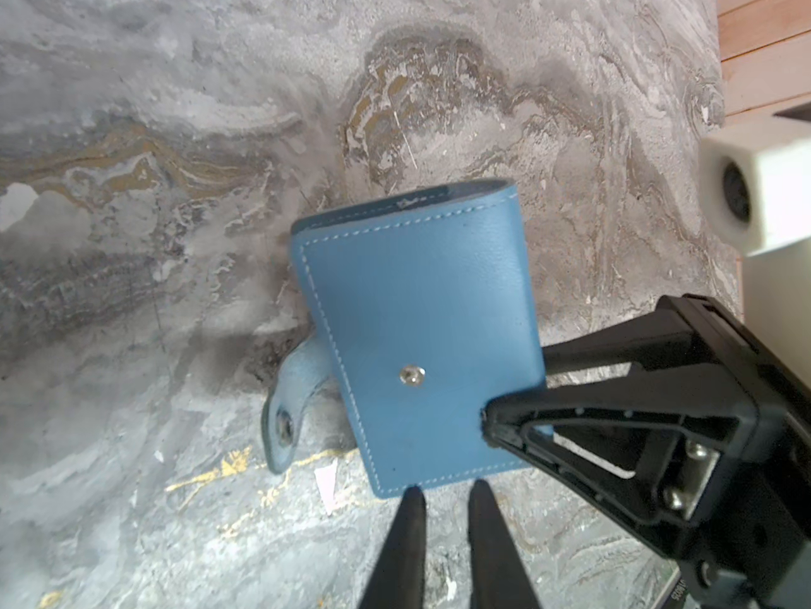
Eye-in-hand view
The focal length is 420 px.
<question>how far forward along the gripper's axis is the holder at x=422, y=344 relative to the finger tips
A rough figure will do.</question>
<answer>Approximately 0.05 m.</answer>
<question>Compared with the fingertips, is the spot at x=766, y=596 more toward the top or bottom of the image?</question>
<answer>Bottom.</answer>
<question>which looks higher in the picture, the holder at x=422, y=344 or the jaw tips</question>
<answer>The holder at x=422, y=344.</answer>
